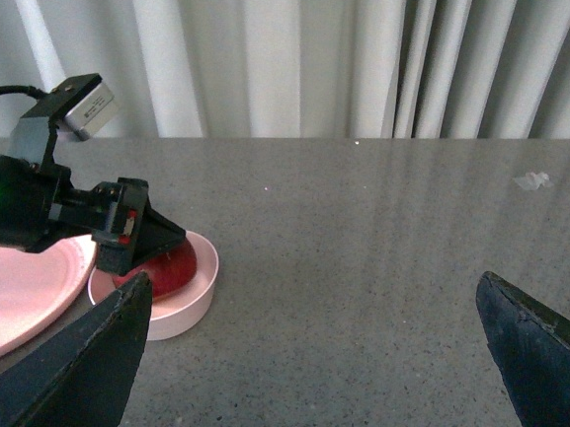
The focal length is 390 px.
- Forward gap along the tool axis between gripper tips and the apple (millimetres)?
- ~205 mm.
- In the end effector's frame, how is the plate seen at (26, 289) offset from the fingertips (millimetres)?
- Left by 276 mm, down by 220 mm and forward by 226 mm.
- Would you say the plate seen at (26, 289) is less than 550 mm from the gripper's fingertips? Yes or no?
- Yes.
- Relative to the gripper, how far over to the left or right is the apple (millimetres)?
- Left by 112 mm.
